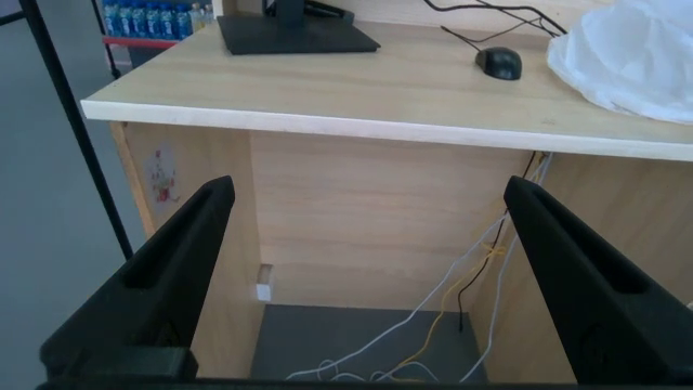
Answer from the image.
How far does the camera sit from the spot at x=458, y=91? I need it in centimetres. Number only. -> 43.6
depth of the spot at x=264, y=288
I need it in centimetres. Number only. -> 108.6
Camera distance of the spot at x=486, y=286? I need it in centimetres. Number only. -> 114.3
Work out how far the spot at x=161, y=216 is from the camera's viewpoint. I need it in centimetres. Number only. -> 49.9
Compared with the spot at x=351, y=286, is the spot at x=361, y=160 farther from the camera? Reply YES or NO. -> NO.
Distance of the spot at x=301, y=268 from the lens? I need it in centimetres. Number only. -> 115.6
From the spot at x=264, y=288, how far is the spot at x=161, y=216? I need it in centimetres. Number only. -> 63.7
